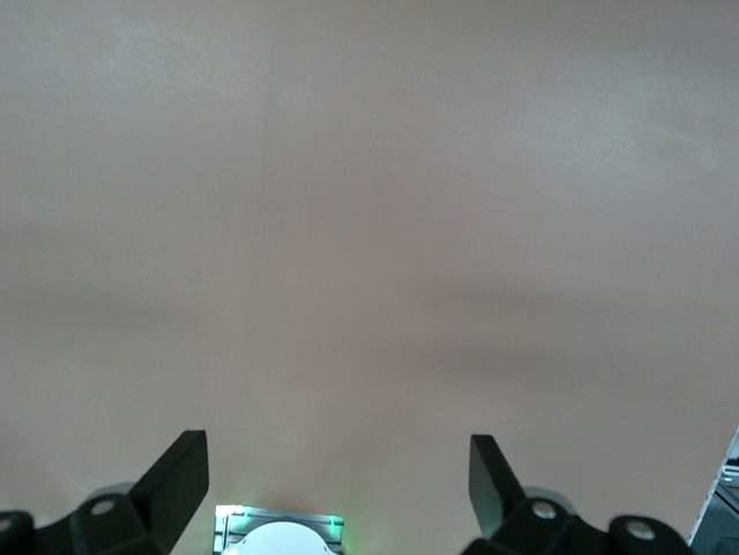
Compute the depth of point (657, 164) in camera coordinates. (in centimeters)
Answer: It's about 57.1 cm away.
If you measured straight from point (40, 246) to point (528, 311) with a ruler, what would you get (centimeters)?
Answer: They're about 64.4 cm apart.
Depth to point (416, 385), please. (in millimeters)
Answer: 641 mm from the camera.
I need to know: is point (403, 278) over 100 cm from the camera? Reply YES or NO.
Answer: NO
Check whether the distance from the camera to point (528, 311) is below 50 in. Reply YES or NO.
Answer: YES
